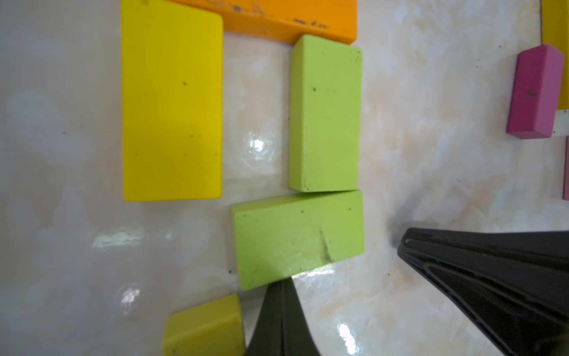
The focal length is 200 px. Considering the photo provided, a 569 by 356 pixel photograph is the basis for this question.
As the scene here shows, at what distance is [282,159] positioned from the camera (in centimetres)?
9.5

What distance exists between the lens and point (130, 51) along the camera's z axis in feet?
0.199

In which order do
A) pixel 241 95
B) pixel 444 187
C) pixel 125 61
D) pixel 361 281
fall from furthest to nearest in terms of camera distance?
1. pixel 444 187
2. pixel 361 281
3. pixel 241 95
4. pixel 125 61

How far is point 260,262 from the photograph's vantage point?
8.0 cm

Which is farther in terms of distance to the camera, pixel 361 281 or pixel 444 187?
pixel 444 187

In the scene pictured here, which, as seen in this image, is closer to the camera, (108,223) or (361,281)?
(108,223)

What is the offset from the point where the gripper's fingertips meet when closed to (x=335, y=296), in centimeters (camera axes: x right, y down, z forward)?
(2.9, 1.3, 1.6)

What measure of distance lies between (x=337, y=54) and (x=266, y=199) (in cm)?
6.7

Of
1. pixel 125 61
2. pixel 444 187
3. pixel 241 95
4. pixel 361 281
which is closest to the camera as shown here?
pixel 125 61

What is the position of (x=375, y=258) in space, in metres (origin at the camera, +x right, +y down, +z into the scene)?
(0.056, 0.047, 0.119)

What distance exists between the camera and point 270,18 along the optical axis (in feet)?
0.245

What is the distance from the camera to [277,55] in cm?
9.1

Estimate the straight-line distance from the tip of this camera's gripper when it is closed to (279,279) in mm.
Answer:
15

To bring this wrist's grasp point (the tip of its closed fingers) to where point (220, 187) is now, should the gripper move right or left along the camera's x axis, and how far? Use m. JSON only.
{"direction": "left", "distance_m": 0.022}

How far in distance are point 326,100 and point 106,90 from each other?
3.25 inches

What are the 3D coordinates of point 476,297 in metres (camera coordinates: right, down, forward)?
(0.093, 0.055, 0.095)

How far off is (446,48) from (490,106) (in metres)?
0.061

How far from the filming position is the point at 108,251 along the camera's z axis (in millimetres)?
74

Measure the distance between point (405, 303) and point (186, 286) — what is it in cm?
13.5

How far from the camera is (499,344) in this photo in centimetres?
9.3

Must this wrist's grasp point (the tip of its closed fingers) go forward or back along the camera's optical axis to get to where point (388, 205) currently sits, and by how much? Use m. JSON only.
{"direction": "forward", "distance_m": 0.025}

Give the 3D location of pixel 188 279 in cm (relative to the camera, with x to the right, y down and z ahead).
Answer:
(-4.0, 4.2, 8.4)

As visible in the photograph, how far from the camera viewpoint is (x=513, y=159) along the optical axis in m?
0.165

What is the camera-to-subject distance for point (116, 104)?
7.2 centimetres

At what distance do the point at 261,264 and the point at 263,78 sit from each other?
0.075 metres
